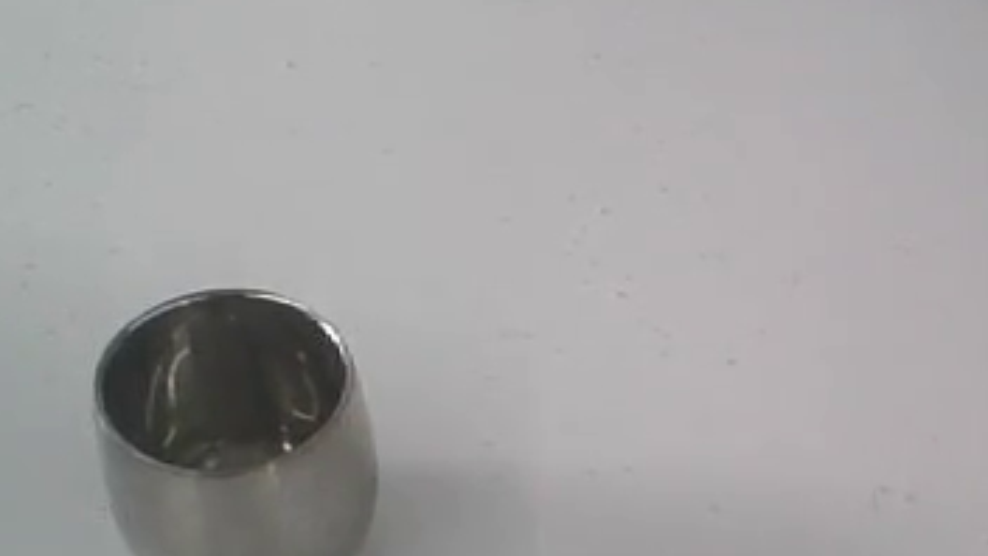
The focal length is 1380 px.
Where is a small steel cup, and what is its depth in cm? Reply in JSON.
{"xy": [231, 405], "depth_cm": 41.8}
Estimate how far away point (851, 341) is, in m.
0.517
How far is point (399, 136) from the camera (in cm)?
56.1
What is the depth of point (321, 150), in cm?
55.1
